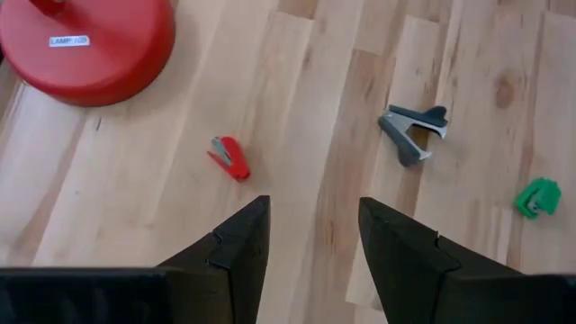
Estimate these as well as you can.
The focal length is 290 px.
<question>Grasp planning: width of the green stapler at (x=537, y=196)?
1: 99 millimeters
2: 62 millimeters
3: 39 millimeters</question>
<answer>3</answer>
<question>depth from camera for the grey staple remover
1: 137 millimeters
2: 73 millimeters
3: 258 millimeters</question>
<answer>3</answer>
<question>Depth estimate for the small red stapler at (x=229, y=158), please.
1: 524 millimeters
2: 120 millimeters
3: 250 millimeters</question>
<answer>3</answer>
<question>How far does the green stapler at (x=537, y=196) lie from the point of view of this shot?
1: 161 millimeters
2: 248 millimeters
3: 383 millimeters</question>
<answer>2</answer>
